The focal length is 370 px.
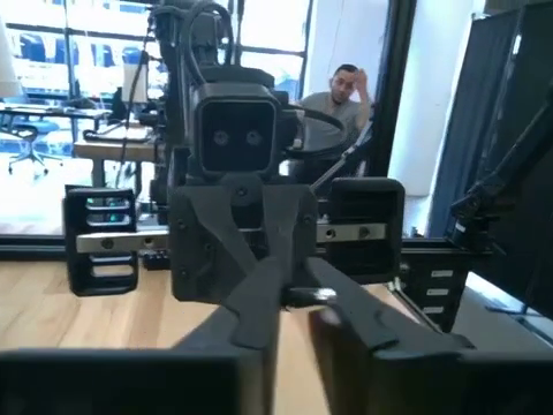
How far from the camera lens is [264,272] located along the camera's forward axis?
93mm

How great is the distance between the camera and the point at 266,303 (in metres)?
0.075

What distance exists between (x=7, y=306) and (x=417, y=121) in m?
3.592

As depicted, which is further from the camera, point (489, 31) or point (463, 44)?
point (463, 44)

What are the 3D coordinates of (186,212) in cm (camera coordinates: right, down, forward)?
(-4.3, 0.2, 17.4)

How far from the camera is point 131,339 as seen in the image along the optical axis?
437 mm

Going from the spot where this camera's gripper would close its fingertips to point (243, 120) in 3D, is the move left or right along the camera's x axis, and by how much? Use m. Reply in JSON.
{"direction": "left", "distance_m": 0.024}

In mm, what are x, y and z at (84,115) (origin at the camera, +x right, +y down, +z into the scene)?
(-1823, -870, 3460)

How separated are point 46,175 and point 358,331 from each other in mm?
4226

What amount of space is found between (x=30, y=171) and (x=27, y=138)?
338 millimetres

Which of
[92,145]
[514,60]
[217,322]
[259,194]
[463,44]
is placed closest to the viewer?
[217,322]

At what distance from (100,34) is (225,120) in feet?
12.833

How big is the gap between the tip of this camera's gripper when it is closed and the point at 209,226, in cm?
6.8

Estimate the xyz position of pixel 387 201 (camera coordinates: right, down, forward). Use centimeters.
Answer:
(6.5, -0.4, 22.2)

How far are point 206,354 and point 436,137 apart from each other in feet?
12.202

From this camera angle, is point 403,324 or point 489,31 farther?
point 489,31

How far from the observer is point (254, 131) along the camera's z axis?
21.5 cm

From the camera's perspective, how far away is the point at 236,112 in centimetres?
20.7

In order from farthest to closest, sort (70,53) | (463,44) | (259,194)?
1. (70,53)
2. (463,44)
3. (259,194)

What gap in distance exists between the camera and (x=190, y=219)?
17.2cm

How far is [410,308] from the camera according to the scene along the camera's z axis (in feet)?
1.877

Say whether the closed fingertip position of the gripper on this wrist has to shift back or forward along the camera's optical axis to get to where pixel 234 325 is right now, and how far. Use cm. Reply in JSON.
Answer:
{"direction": "back", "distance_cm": 4.4}

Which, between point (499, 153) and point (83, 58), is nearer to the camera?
point (499, 153)

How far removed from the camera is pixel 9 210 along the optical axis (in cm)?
293.6

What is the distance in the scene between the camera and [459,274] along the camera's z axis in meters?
0.762

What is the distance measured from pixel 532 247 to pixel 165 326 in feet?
7.900

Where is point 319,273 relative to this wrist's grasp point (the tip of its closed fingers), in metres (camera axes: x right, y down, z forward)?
(0.005, -0.003, -0.015)
